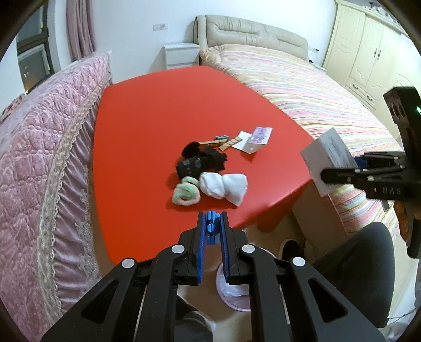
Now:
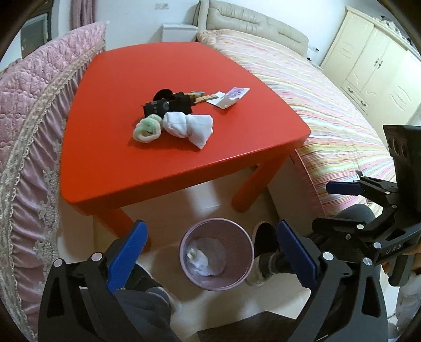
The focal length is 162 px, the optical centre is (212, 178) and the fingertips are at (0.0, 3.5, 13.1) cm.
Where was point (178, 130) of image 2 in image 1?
[217, 194]
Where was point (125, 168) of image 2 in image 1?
[171, 233]
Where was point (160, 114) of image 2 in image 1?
[195, 175]
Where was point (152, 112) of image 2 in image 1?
[186, 174]
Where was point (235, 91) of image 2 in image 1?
[259, 133]
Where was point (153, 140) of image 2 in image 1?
[193, 204]
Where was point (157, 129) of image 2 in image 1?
[196, 194]
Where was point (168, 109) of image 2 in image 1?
[200, 166]
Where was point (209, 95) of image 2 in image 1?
[233, 139]
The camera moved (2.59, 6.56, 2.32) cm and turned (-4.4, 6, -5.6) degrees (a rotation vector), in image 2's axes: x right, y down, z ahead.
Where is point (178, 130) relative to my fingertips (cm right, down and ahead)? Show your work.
In image 1: (217, 194)
Lens distortion: small
Without the rotation = (217, 194) rotated by (4.4, -6, 5.6) degrees = (199, 181)
Parallax in y = 181 − 130 = 51 px
Pixels from centre = 181 − 178 = 3 px
Depth = (focal length × move down − pixels from centre × move ahead) ÷ parallax = (162 × 6.56 − 3 × 2.32) ÷ 51 = (1062.72 − 6.96) ÷ 51 = 1055.76 ÷ 51 = 20.7 cm
Right of the camera ≈ -4.5 cm
Down from the camera ≈ -6.3 cm
From the fingertips = (right, down, depth) − fingertips = (-4.5, -6.3, 20.7) − (0.0, 3.5, 13.1) = (-4.5, -9.8, 7.6) cm
Between the fingers? no
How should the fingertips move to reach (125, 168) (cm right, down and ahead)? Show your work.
In image 1: (171, 233)
Lens distortion: too large to triangulate
Estimated depth ≈ 18.7 cm
Right of the camera ≈ -11.2 cm
Down from the camera ≈ -1.3 cm
From the fingertips = (right, down, depth) − fingertips = (-11.2, -1.3, 18.7) − (0.0, 3.5, 13.1) = (-11.2, -4.8, 5.6) cm
Between the fingers? no
